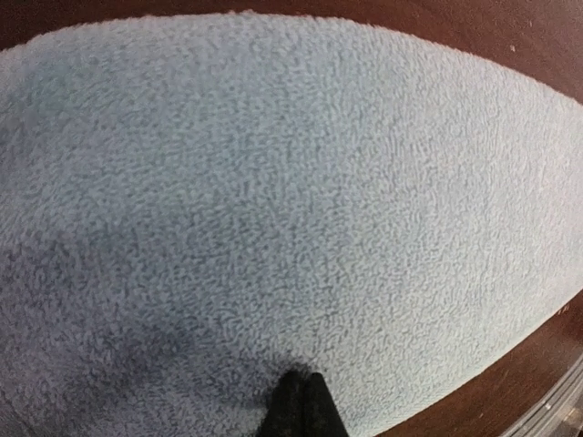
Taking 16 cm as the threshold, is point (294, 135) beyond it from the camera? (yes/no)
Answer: No
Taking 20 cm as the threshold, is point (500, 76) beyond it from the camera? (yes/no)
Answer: No
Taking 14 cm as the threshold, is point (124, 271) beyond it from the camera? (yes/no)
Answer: No
